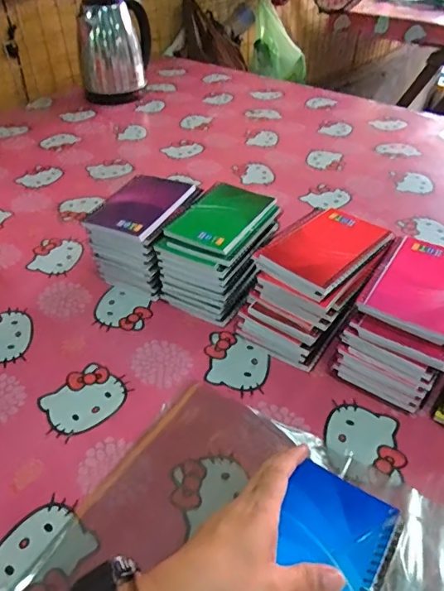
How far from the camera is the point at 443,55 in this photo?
183.9 cm

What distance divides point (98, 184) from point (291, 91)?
61.6 centimetres

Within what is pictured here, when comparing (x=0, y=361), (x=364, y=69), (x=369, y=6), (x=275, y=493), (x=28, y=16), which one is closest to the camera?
(x=275, y=493)

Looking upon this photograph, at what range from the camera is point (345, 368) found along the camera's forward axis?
0.48 m

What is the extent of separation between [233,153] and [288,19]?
1.25m

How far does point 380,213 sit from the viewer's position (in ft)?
2.48

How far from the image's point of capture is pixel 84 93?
1151 millimetres

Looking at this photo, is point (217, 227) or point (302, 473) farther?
point (217, 227)

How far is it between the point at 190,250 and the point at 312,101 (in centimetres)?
78.1

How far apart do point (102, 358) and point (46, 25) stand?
3.335 ft

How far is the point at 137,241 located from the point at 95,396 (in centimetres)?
17.5

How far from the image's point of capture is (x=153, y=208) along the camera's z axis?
56.6cm

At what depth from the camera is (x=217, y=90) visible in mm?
1201

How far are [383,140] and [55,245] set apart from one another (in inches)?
26.77

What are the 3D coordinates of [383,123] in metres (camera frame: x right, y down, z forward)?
(0.354, -0.376, 1.034)

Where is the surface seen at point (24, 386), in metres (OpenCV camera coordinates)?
(-0.209, 0.096, 0.501)

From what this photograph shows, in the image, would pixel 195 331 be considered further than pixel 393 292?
Yes

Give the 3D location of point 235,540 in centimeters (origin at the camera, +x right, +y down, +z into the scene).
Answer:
(0.8, 14.9, 28.7)

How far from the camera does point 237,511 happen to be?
30.6 cm

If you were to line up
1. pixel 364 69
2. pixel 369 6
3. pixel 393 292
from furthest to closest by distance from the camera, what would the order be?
pixel 364 69, pixel 369 6, pixel 393 292

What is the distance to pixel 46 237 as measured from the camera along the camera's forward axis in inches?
27.69

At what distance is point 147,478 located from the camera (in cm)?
42.5

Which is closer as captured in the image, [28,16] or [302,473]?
[302,473]
